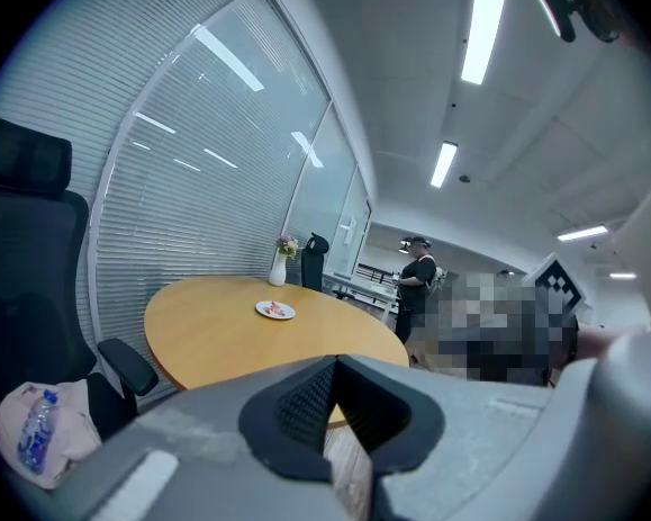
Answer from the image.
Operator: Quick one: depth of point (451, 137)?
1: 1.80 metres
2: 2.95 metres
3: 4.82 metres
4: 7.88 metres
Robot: 1
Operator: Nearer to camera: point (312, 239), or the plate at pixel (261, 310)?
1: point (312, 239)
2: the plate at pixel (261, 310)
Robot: 2
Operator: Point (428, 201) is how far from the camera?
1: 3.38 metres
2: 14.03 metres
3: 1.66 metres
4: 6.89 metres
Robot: 1
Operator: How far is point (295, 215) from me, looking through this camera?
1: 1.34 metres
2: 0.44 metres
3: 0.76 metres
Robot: 1
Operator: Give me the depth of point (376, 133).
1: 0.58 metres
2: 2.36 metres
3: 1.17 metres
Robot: 2
